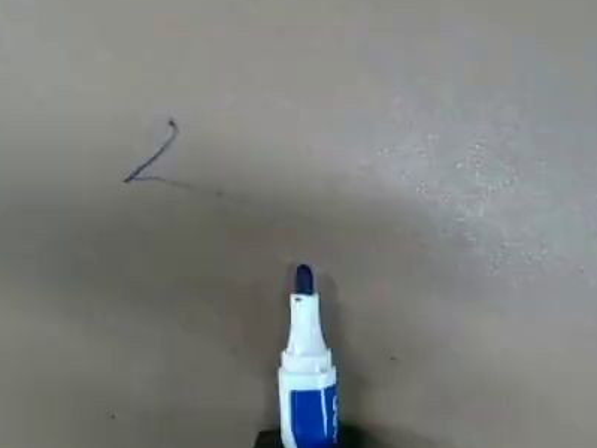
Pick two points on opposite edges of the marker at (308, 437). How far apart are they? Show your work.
Actual span ≈ 1.3 cm
Endpoints: (282, 437), (336, 437)
Apparent span = 336 - 282 = 54 px
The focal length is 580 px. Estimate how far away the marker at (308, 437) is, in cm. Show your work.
Distance = focal length × actual span / apparent span = 580 × 1.3 / 54 = 14.0 cm
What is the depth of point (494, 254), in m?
0.152
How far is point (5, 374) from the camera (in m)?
0.155
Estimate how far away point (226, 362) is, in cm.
15.4
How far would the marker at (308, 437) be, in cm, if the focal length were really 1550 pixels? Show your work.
Distance = focal length × actual span / apparent span = 1550 × 1.3 / 54 = 37.3 cm
